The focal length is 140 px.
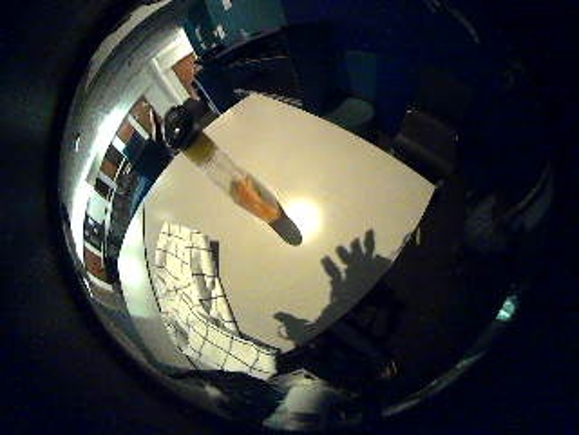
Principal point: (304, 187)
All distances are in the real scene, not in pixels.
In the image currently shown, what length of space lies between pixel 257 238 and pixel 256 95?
0.68 meters

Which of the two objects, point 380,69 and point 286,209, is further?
point 380,69

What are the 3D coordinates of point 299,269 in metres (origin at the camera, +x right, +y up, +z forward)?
(-0.014, -0.149, 0.211)

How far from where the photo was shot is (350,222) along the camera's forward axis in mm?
235

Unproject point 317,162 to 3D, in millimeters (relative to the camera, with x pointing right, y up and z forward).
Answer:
(23, 48, 312)

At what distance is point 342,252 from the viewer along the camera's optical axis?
0.695 feet

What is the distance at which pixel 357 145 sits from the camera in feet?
1.03

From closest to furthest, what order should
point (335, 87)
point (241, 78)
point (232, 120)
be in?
point (232, 120) → point (335, 87) → point (241, 78)

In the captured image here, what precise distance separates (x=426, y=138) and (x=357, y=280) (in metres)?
1.01

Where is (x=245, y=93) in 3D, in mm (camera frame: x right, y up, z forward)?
(-834, 1196, 1508)

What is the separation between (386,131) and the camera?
4.143 feet

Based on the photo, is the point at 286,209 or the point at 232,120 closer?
the point at 286,209

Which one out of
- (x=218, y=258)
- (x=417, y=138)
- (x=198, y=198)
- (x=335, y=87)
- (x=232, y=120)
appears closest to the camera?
(x=218, y=258)

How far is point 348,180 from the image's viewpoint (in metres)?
0.28

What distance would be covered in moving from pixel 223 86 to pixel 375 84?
2.31m

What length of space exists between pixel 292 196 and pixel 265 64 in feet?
5.28

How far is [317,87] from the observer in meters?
1.00

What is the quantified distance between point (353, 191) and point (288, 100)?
1415 mm

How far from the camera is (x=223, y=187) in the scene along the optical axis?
6.08 inches

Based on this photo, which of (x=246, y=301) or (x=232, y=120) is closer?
(x=246, y=301)

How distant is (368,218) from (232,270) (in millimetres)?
288

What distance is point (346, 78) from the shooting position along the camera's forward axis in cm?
106.9

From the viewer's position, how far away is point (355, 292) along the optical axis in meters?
0.17
